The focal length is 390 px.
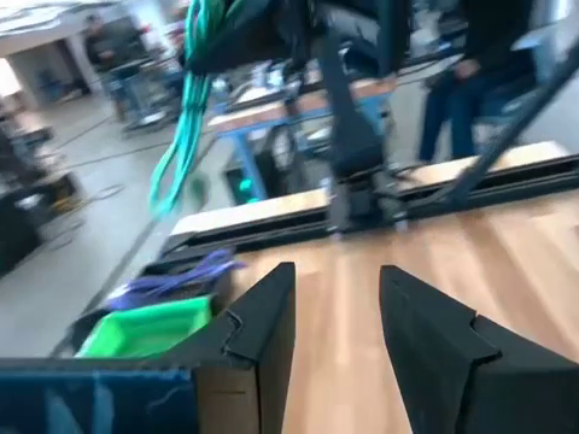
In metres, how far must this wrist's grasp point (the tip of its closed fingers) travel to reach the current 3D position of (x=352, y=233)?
0.550

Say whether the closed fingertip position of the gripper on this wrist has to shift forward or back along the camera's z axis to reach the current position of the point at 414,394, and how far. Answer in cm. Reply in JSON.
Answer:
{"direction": "back", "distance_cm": 2.8}

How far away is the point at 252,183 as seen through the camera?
1829 mm

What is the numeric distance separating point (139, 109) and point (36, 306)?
3451 mm

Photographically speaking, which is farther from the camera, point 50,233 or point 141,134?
point 141,134

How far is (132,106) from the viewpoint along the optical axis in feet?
17.440

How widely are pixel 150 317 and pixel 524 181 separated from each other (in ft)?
1.961

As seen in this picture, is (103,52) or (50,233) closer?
(50,233)

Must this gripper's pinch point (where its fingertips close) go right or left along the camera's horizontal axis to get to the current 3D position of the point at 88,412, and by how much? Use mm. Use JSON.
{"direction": "left", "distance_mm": 33}

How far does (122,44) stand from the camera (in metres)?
5.154

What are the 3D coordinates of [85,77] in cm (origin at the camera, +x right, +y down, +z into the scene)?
(-267.1, -182.3, 521.5)

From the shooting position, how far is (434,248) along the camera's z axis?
55.9 cm

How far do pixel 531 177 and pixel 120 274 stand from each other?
8.481ft

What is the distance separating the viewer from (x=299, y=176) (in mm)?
2462

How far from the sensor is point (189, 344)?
65 mm

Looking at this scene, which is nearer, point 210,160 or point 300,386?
point 300,386

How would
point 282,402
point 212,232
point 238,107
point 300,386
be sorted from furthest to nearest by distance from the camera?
point 238,107
point 212,232
point 300,386
point 282,402

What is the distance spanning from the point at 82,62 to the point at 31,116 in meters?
0.937

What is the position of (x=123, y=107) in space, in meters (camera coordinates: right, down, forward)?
(-2.205, -1.454, 5.300)

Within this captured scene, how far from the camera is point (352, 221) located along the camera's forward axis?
0.642 metres

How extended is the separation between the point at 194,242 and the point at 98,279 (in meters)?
2.268

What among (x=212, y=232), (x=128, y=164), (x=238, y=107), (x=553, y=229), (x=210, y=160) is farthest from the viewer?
(x=128, y=164)

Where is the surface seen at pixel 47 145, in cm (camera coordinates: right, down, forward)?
(-293.5, -87.2, 485.3)

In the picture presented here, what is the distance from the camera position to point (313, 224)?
68.4 cm

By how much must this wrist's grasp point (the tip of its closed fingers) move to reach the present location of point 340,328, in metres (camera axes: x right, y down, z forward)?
(0.049, 0.118, 0.371)

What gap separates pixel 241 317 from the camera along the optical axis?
7.3 cm

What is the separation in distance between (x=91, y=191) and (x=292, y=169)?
9.475 feet
